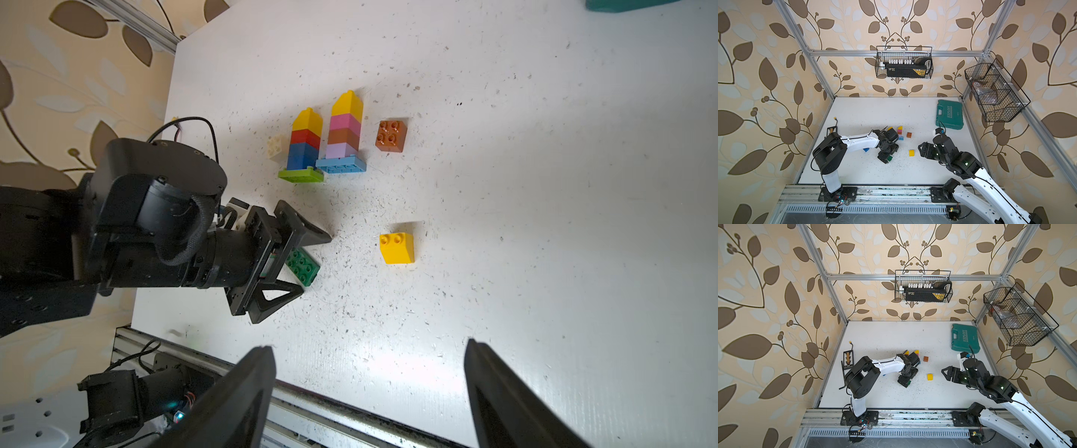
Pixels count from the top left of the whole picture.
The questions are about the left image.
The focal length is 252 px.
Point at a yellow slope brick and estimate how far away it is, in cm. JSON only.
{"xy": [398, 248], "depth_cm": 28.0}
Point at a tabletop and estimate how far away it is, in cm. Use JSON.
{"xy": [544, 193], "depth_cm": 24.9}
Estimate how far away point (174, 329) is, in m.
0.498
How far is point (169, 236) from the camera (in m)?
0.191
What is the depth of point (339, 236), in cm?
35.2
